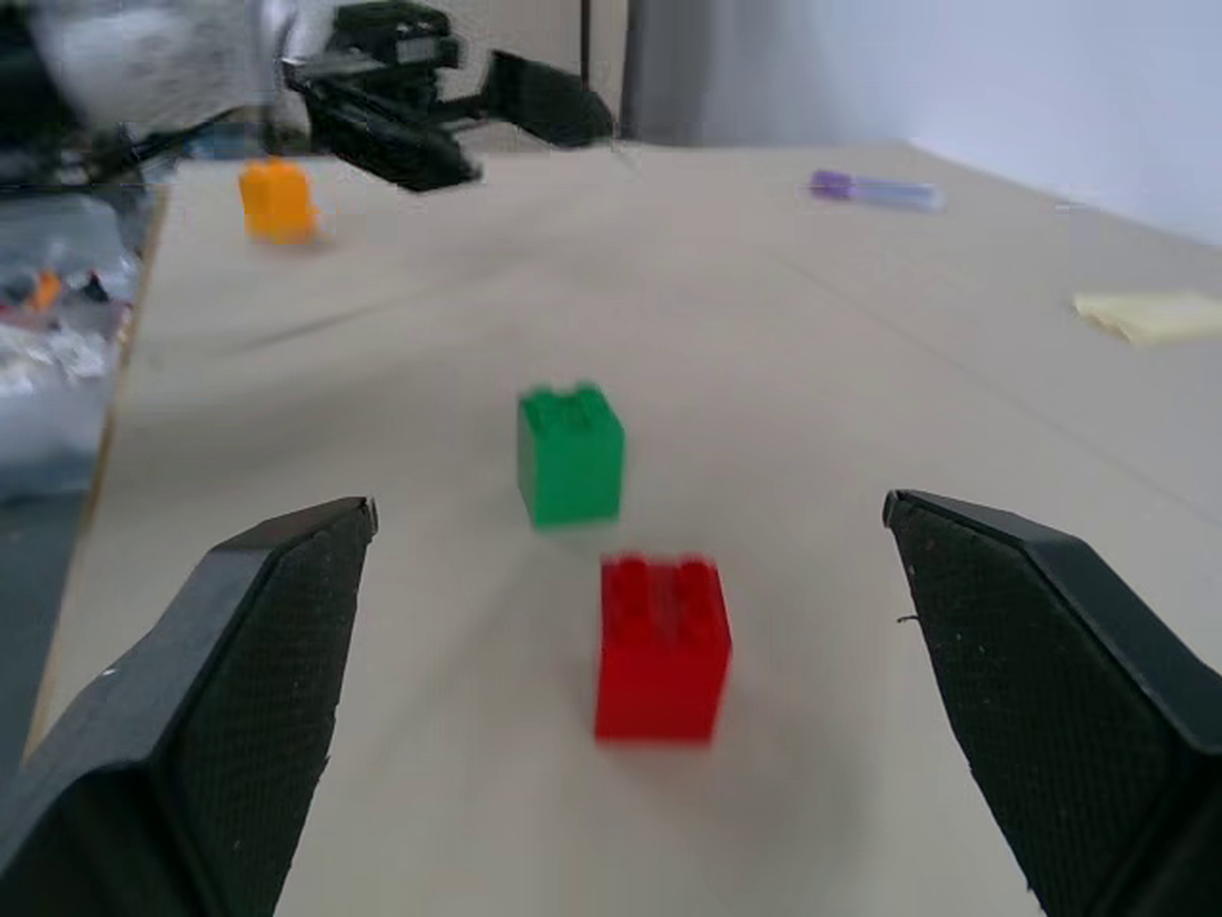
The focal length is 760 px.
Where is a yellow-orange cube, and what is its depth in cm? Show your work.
Pixel: (277, 199)
Edge pixels: (243, 208), (311, 197)
Size in pixels = √((311 - 243)² + (208 - 197)²) = 69 px
Physical size ≈ 4.2 cm
Depth = focal length · physical size / size in pixels = 760 · 4.2 / 69 = 46.3 cm
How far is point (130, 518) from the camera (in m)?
0.255
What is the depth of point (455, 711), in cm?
19.8
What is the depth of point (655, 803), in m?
0.180
